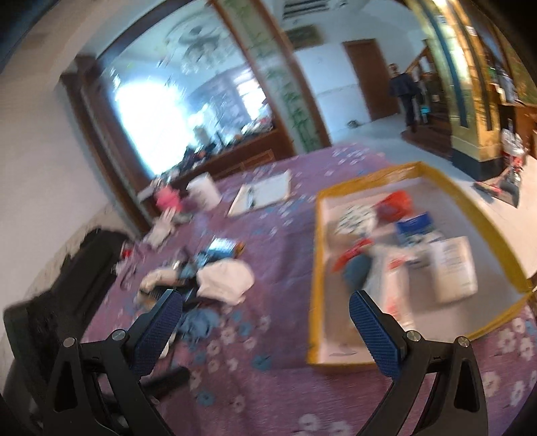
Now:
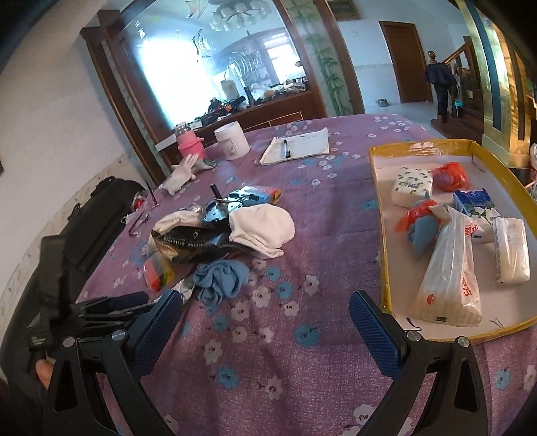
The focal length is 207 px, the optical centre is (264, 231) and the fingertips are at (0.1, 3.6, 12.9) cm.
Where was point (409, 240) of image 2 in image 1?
[342, 279]
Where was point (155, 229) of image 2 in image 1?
[141, 286]
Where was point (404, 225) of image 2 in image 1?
[340, 265]
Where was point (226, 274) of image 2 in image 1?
[199, 320]
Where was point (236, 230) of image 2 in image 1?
[203, 285]
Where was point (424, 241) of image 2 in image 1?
[355, 279]
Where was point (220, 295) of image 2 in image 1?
[197, 337]
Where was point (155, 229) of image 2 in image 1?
[142, 287]
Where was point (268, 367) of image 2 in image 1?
[235, 388]
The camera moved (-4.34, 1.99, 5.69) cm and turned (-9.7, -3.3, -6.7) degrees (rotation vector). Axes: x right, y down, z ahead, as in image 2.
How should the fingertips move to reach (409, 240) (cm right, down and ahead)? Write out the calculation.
Match in image 1: (342, 279)
Lens distortion: too large to triangulate
Depth ≈ 16.8 cm
Right of the camera ≈ 14.4 cm
Down from the camera ≈ 0.9 cm
Offset = (right, down, depth) − fingertips = (14.4, 0.9, 16.8) − (0.1, 3.6, 12.9) = (14.3, -2.7, 3.9) cm
Between the fingers? no
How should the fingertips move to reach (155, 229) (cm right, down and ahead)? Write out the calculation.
Match in image 1: (141, 286)
Lens distortion: too large to triangulate
Depth ≈ 28.5 cm
Right of the camera ≈ -16.7 cm
Down from the camera ≈ -0.4 cm
Offset = (right, down, depth) − fingertips = (-16.7, -0.4, 28.5) − (0.1, 3.6, 12.9) = (-16.8, -4.0, 15.6) cm
Between the fingers? no
